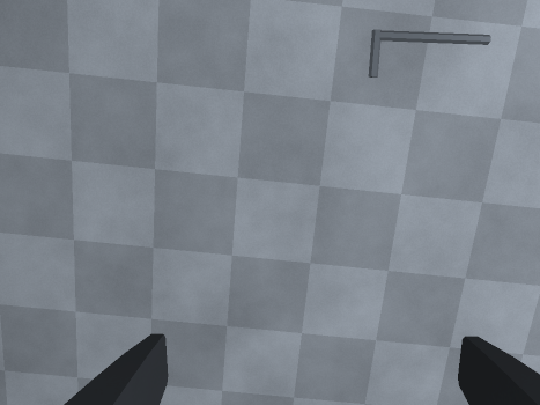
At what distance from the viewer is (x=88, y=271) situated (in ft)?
0.850

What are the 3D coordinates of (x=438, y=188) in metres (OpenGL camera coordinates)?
(0.102, 0.009, -0.236)

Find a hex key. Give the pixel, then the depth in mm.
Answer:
(418,38), 215 mm

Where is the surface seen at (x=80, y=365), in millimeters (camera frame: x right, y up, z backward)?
(-128, -110, -274)

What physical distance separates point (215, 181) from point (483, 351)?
17.0cm

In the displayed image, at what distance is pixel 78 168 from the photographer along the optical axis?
245mm

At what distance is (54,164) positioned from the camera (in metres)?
0.245

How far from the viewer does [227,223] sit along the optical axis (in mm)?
248

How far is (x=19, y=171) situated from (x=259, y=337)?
180 mm

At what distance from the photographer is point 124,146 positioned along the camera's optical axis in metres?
0.241

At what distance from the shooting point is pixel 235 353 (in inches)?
10.50

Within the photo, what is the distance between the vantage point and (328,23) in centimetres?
22.0

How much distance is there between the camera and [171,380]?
27.3 cm

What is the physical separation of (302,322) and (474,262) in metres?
0.116
